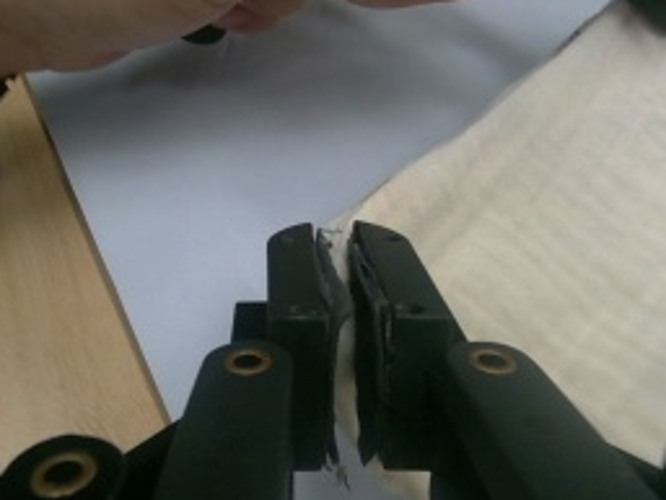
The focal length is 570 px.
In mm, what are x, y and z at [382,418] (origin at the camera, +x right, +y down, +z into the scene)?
(6, 23, 78)

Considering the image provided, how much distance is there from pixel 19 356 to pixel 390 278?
118 millimetres

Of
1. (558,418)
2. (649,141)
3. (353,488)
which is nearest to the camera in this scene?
(558,418)

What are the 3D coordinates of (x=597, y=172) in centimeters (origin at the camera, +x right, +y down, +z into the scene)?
(6.1, -1.8, 13.6)

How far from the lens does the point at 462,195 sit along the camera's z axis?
0.135 metres

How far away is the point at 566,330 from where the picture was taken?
10.8 centimetres

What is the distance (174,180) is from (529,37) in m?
0.122

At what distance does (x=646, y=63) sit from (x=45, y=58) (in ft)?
0.537

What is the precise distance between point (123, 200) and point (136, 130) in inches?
1.16

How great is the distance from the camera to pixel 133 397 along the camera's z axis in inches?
5.51

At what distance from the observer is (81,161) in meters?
0.179

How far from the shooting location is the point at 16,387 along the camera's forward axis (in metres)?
0.145

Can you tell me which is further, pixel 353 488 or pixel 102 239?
pixel 102 239

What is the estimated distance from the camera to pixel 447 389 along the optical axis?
2.75 inches

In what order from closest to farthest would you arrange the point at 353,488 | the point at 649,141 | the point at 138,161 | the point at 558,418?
the point at 558,418
the point at 353,488
the point at 649,141
the point at 138,161

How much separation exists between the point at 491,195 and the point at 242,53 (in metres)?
0.109

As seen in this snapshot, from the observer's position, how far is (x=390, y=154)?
167 millimetres

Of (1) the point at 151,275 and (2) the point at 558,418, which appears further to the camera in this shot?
(1) the point at 151,275

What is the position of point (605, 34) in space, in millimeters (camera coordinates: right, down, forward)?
(72, -58, 156)

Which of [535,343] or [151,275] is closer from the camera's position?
[535,343]

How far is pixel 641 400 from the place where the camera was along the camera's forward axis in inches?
3.86

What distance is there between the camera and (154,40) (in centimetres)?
14.6

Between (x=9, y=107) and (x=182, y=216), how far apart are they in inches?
3.86
